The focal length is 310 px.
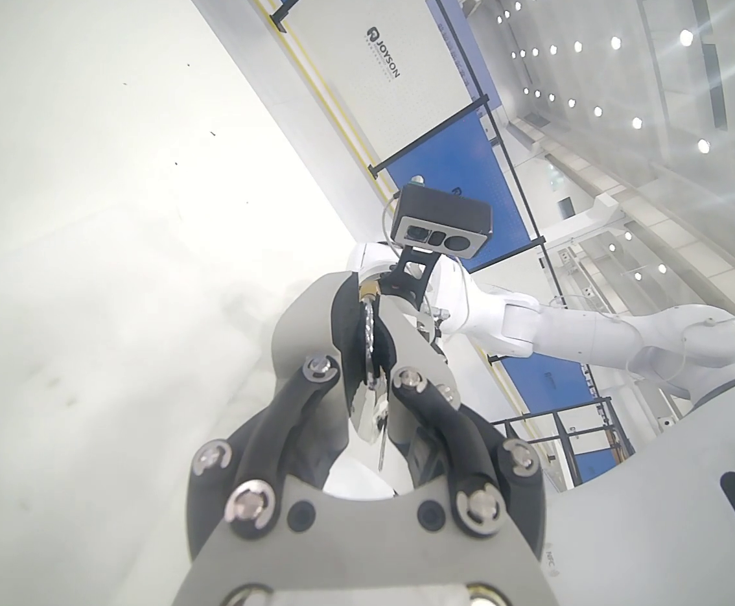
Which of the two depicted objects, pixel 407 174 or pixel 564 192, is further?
pixel 564 192

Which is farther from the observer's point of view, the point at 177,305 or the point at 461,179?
the point at 461,179

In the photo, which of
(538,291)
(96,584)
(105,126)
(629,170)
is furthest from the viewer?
(629,170)

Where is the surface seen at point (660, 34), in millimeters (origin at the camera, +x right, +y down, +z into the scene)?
(4052, -3735, 3701)

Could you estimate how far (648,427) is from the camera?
4063 mm

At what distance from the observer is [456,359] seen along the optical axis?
10.374 feet

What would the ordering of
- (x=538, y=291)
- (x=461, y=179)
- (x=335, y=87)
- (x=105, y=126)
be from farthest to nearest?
(x=538, y=291)
(x=461, y=179)
(x=335, y=87)
(x=105, y=126)

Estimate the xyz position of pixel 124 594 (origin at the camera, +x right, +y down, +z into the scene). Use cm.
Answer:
(-16.3, 19.4, 18.8)

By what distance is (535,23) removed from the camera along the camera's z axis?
5.667 m

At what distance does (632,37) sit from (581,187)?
2.639 metres

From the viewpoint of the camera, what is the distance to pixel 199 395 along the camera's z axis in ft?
0.939

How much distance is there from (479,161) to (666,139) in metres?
4.475

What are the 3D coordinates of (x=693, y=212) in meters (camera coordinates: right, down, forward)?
(5.399, -1.502, 4.657)

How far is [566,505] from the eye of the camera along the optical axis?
423mm

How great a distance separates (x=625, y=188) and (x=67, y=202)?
7852 millimetres

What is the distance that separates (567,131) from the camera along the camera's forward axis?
6.421 m

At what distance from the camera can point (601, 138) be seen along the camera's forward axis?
583.0cm

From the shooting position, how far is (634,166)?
535.8 centimetres

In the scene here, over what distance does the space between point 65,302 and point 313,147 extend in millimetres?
2341

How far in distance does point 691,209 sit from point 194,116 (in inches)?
282.48

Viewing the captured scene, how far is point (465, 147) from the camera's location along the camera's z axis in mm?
2696

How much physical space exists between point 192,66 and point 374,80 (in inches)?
101.54
